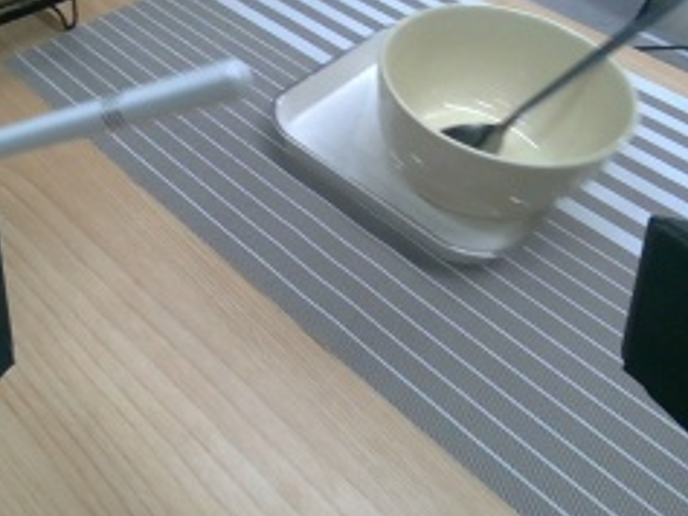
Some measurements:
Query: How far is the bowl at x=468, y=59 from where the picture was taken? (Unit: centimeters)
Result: Estimated at 34.4 cm.
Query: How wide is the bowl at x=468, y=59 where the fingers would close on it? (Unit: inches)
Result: Around 4.6 in across.
